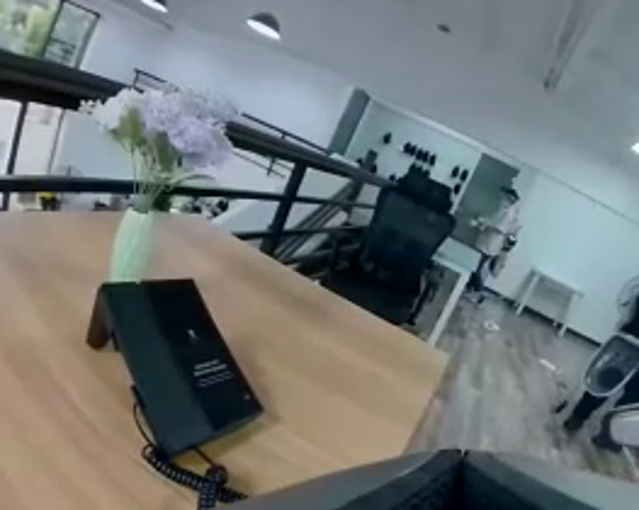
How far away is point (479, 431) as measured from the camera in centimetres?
180.8

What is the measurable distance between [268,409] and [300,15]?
635.4 cm

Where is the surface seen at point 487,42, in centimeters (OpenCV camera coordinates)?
(207.1, -299.4, 429.7)

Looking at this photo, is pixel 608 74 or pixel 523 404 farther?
pixel 608 74

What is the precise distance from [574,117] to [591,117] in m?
0.268

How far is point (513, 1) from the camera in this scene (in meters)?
3.192

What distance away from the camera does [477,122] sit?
4936 mm

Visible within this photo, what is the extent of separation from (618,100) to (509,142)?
5.536 ft

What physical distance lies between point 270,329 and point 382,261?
1681 mm

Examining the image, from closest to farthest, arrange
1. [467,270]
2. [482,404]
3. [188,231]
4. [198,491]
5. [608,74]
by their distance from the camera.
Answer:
1. [198,491]
2. [188,231]
3. [482,404]
4. [467,270]
5. [608,74]

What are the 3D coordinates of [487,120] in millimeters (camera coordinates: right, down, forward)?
(2345, -2064, 4876)

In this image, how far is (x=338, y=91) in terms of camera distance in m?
5.643

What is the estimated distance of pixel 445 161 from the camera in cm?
534.9

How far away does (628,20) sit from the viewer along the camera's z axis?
7.378ft

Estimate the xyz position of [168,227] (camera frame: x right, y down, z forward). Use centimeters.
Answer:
(-35.9, -6.7, 91.6)

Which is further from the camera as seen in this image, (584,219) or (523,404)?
(584,219)

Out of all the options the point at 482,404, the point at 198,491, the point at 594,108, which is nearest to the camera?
the point at 198,491

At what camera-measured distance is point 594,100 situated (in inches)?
152.37

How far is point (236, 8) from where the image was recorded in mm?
5803

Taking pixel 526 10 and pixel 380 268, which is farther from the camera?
pixel 526 10

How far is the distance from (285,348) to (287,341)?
0.080ft

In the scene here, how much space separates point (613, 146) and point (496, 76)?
2.078 meters

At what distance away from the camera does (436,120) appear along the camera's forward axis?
5154mm
